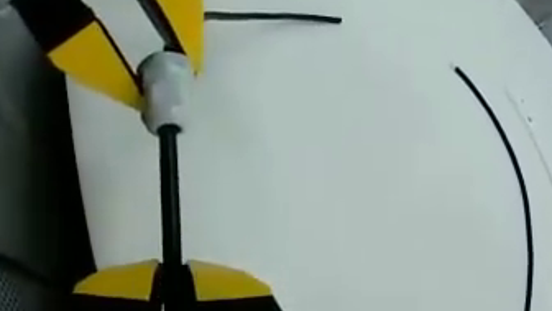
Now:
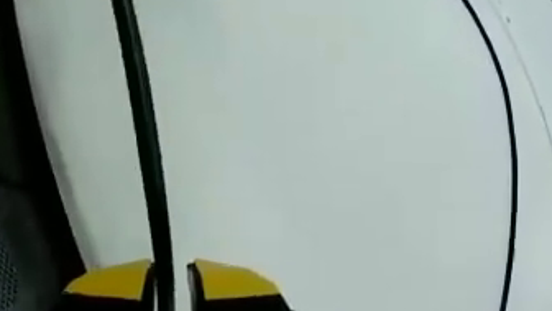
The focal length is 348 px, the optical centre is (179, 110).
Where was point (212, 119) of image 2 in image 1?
[247, 246]
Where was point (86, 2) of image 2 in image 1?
[137, 127]
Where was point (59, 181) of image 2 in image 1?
hidden
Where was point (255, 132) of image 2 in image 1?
[285, 258]
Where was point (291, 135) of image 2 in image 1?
[317, 260]
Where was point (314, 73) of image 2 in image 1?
[342, 201]
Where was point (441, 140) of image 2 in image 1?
[457, 253]
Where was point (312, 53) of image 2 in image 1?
[342, 182]
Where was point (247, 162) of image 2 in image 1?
[275, 285]
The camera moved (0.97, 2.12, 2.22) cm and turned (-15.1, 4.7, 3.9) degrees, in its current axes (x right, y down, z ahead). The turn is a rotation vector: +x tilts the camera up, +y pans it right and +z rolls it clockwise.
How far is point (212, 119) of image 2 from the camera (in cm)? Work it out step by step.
Same point in image 1: (247, 246)
Lens distortion: too large to triangulate
Depth by eye ~ 19.8 cm
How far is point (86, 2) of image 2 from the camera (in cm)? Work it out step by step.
Same point in image 1: (137, 127)
Lens distortion: too large to triangulate
Depth by eye ~ 21.1 cm
